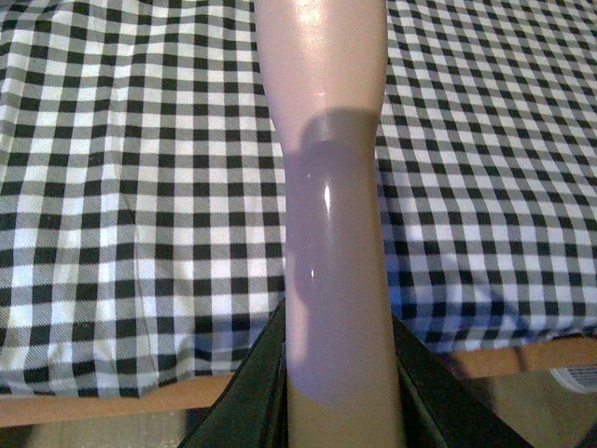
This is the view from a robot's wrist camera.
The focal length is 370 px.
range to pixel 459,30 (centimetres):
35.0
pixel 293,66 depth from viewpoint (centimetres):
9.6
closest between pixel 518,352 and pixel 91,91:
pixel 91,91
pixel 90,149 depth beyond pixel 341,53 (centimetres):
13.5
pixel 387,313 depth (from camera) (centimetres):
7.9
